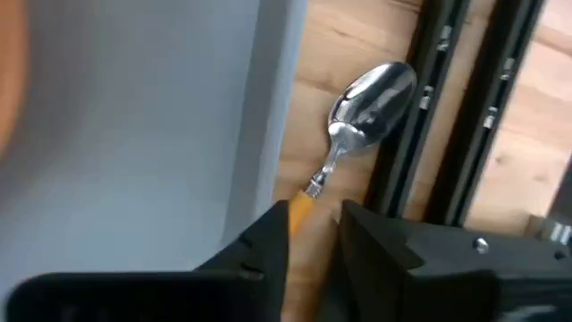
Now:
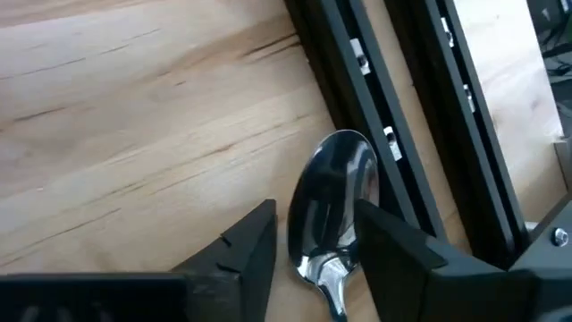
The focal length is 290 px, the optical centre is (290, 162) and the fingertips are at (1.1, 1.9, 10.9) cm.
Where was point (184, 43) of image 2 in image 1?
out of view
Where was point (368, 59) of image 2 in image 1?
[448, 43]
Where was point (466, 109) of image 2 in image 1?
[481, 121]
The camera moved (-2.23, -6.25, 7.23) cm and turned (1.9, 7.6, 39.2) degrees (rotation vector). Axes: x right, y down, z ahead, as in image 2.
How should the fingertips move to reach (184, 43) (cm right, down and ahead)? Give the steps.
Match in image 1: out of view, so can't triangulate
Depth by eye ≈ 10.3 cm
Right of the camera = (x − centre x) × depth / focal length = (184 − 290) × 10.3 / 290 = -3.8 cm
Down from the camera = (y − centre y) × depth / focal length = (43 − 162) × 10.3 / 290 = -4.2 cm
Offset = (right, down, depth) − fingertips = (-3.8, -4.2, 10.3) − (1.1, 1.9, 10.9) = (-4.9, -6.1, -0.6) cm
Between the fingers? no
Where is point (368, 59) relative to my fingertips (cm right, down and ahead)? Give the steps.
Match in image 1: (448, 43)
Lens distortion: small
With the camera's turn undone = (448, 43) rotated by (-1.9, -7.6, -39.2) degrees = (303, 1)
Disparity in x = 303 − 368 = -65 px
Pixels from centre = 303 − 290 = 13 px
Depth = (focal length × move right − pixels from centre × move ahead) / disparity = (290 × (-2.23) − 13 × 7.23) / (-65) = (-646.7 − 93.99) / (-65) = -740.69 / (-65) = 11.4 cm
Right of the camera = (x − centre x) × depth / focal length = (368 − 290) × 11.4 / 290 = 3.1 cm
Down from the camera = (y − centre y) × depth / focal length = (59 − 162) × 11.4 / 290 = -4.0 cm
Offset = (right, down, depth) − fingertips = (3.1, -4.0, 11.4) − (1.1, 1.9, 10.9) = (2.0, -5.9, 0.5) cm
Between the fingers? no
